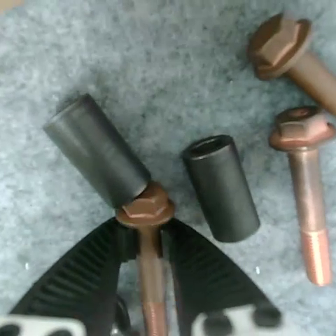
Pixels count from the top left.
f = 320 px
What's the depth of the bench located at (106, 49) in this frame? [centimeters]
10.2 cm.
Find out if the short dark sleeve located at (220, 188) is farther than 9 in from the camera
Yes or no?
No.
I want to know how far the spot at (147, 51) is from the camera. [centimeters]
10.3 cm.
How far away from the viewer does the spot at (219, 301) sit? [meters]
0.083 m.
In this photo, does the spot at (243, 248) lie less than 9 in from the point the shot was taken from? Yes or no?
Yes.
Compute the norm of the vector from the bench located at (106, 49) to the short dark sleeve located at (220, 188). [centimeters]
5.8 cm.
